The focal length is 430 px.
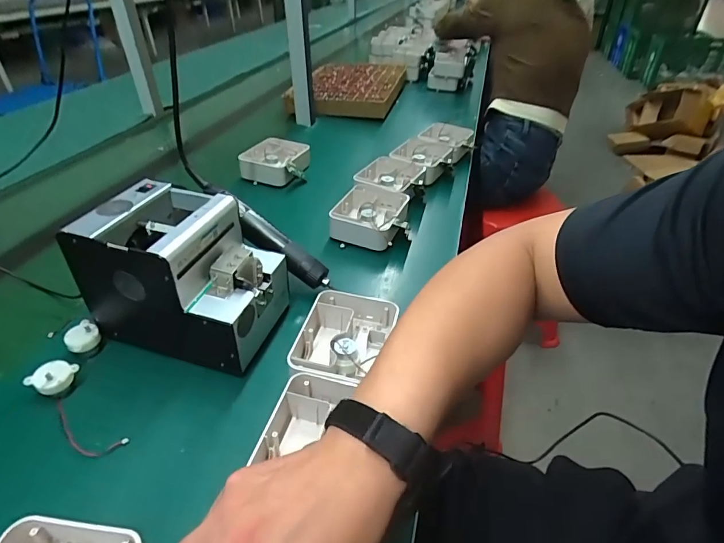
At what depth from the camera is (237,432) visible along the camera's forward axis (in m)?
0.42

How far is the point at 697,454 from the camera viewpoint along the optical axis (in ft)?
3.62

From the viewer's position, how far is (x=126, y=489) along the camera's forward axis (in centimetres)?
36.5

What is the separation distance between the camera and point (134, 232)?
46.7 cm

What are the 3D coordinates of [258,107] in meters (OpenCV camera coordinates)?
(-0.261, -0.412, 1.079)

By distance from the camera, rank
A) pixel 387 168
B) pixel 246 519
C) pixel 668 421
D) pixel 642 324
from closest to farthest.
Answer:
pixel 246 519 → pixel 642 324 → pixel 387 168 → pixel 668 421

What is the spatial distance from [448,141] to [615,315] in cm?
72.3

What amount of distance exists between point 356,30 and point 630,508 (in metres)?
2.66

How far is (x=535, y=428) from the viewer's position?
1.25m

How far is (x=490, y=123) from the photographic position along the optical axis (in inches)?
49.30

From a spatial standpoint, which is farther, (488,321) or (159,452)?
(159,452)

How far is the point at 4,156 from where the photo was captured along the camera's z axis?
43.07 inches

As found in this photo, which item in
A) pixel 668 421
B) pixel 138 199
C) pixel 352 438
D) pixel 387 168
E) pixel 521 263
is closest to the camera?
pixel 352 438

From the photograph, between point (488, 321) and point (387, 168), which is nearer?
point (488, 321)

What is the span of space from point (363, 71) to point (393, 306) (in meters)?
1.04

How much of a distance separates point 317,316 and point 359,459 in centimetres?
27.2

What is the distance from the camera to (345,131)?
1107mm

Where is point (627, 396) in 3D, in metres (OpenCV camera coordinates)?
(0.754, 0.355, 1.217)

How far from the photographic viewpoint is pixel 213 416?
0.42 m

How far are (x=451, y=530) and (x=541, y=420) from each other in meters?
0.94

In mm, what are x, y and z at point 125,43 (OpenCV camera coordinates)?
(-596, -574, 1079)

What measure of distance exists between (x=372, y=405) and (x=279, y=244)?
334 mm

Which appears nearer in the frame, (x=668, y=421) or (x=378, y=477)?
(x=378, y=477)
